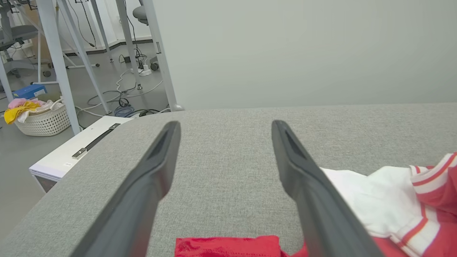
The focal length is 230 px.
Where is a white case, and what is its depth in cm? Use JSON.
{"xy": [74, 149], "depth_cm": 77.1}
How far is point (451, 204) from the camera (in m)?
0.191
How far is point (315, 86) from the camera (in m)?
0.652
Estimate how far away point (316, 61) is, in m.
0.616
